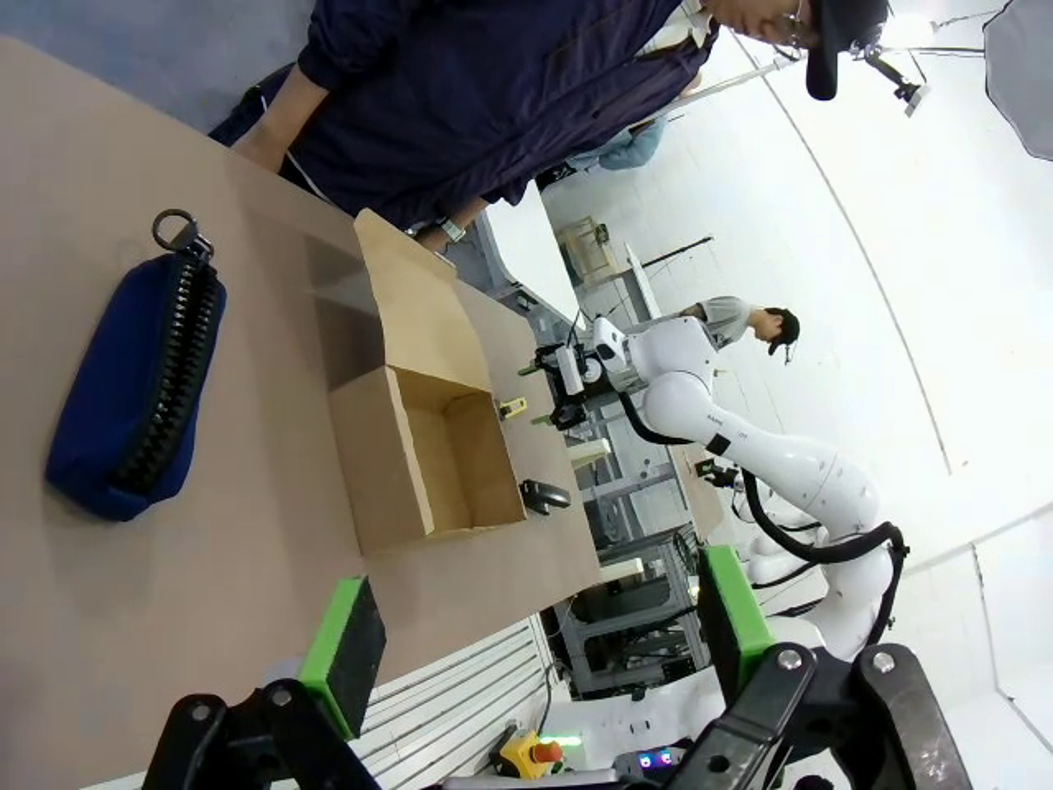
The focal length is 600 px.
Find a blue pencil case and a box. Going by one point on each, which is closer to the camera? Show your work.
Blue pencil case: pixel (122, 445), depth: about 32.6 cm
Box: pixel (392, 418), depth: about 59.4 cm
Comparison: 32.6 < 59.4
Closer to the camera: blue pencil case
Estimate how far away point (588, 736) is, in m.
0.931
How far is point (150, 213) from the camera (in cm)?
45.9
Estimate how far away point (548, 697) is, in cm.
107.3
